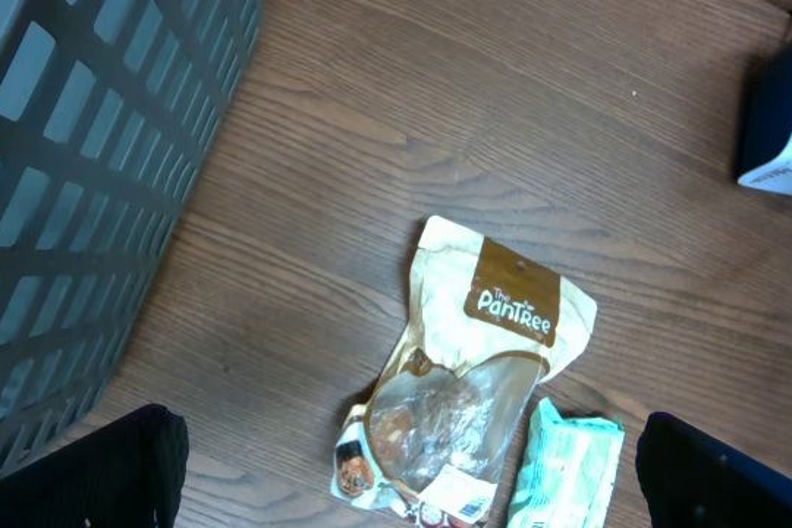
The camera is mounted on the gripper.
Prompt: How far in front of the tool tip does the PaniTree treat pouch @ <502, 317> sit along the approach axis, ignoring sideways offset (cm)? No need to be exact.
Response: approx. 21 centimetres

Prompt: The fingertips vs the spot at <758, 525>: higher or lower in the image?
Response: higher

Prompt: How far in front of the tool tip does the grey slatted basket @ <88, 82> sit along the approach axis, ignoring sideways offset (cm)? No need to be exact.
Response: approx. 10 centimetres

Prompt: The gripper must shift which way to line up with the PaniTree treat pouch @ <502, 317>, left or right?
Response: right

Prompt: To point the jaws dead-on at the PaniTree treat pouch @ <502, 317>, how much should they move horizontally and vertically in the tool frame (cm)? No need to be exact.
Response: right by 6 centimetres, then down by 11 centimetres

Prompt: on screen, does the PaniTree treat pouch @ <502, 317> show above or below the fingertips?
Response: above

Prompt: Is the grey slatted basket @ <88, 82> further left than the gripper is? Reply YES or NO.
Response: YES

